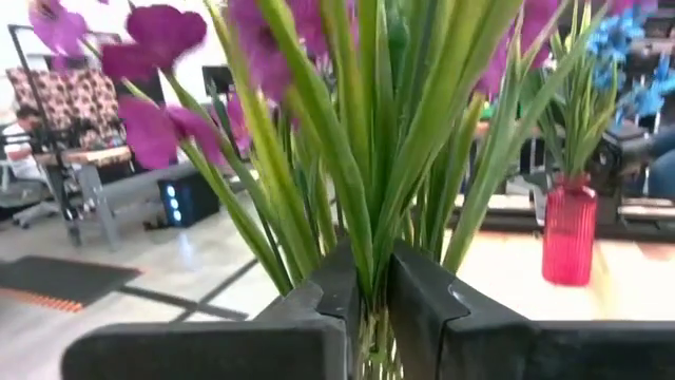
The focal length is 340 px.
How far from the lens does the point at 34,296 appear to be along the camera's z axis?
223.4 centimetres

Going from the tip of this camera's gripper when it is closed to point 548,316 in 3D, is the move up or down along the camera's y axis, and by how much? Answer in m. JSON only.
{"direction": "down", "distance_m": 0.114}

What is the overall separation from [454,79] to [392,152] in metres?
0.02

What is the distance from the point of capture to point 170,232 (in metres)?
3.09

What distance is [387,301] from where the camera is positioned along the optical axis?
0.302ft

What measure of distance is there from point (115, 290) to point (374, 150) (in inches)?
103.86

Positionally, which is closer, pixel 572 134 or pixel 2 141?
pixel 572 134

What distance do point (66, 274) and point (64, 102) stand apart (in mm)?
1713

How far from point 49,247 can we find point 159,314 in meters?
1.95

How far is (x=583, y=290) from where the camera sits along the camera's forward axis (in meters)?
0.40

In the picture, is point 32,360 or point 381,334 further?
point 32,360

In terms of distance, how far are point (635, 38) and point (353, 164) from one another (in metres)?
0.37

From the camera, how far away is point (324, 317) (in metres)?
0.06

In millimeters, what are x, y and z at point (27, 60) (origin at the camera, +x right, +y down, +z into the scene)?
(-2726, -1156, 2948)

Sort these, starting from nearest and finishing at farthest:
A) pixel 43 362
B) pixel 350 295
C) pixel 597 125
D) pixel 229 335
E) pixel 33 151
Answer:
pixel 229 335 < pixel 350 295 < pixel 597 125 < pixel 43 362 < pixel 33 151

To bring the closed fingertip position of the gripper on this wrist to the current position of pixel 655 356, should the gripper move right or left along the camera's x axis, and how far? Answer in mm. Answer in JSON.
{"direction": "right", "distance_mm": 23}

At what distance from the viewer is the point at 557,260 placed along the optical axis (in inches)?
16.12

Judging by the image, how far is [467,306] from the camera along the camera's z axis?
2.46 inches

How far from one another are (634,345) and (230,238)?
9.794 feet

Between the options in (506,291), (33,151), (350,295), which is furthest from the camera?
(33,151)

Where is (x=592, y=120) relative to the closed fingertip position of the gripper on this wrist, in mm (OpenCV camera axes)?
(249, -94, 239)

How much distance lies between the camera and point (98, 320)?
189.9cm

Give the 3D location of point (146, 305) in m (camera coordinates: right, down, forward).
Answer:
(-1.148, 0.660, 1.995)

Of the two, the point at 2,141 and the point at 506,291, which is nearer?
the point at 506,291

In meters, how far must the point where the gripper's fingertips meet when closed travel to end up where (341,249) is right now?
0.02

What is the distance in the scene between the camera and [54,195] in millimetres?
2921

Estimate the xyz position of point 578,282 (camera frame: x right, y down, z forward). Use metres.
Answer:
(0.285, 0.106, 0.405)
